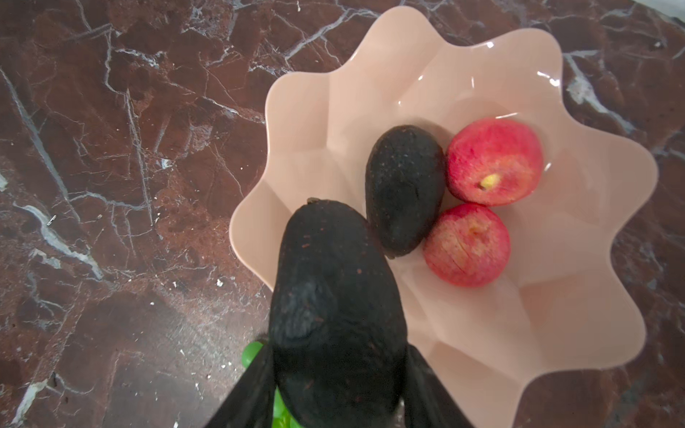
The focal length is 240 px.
**farther from camera: the point at (95, 219) or the point at (298, 262)?**
It's the point at (95, 219).

**Not the pixel distance, the real one: how far is the point at (315, 210) from the point at (169, 92)?**
Estimated: 0.25 m.

**Tell me the distance from the viewpoint to the point at (111, 29).**
It's 0.26 m away.

**Tell me how far into the scene the point at (169, 92) sits, measured from the camera.**
The point at (169, 92) sits about 0.25 m away.

